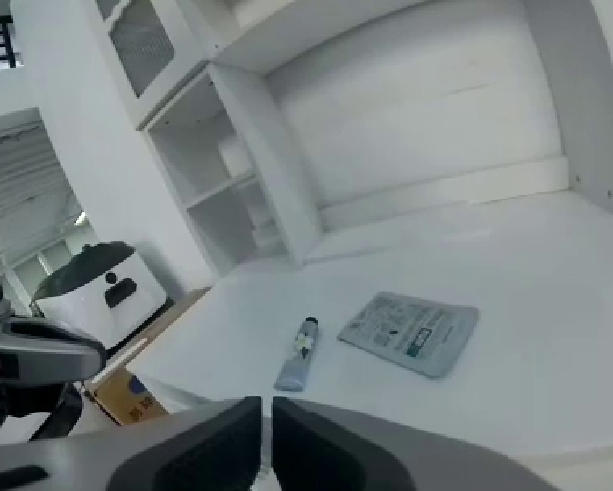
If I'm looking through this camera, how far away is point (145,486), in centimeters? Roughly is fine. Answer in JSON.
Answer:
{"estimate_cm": 3}
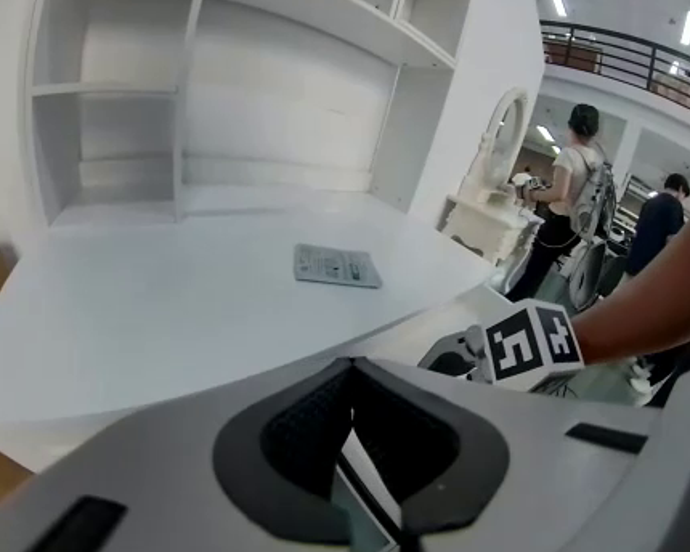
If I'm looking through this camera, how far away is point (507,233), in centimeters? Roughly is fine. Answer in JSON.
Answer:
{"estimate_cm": 120}
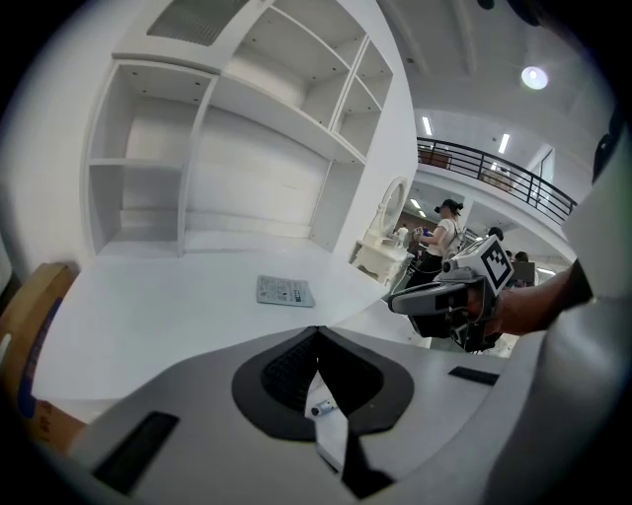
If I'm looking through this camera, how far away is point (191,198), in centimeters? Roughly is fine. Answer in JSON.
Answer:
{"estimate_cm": 47}
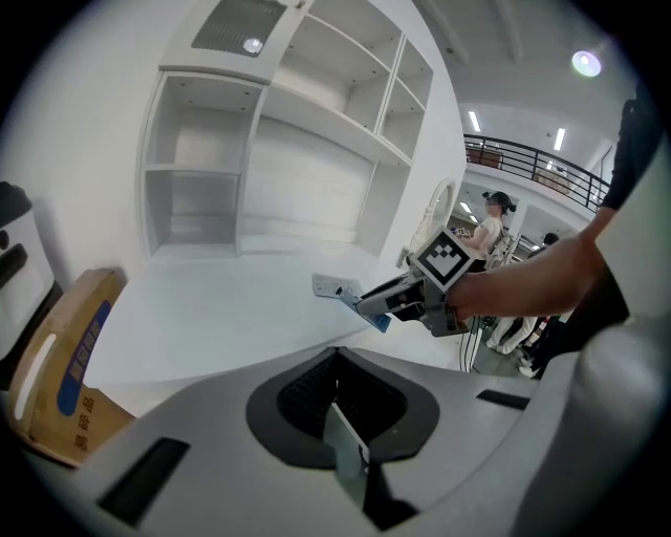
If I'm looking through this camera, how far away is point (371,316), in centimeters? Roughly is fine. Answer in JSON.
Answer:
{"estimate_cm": 27}
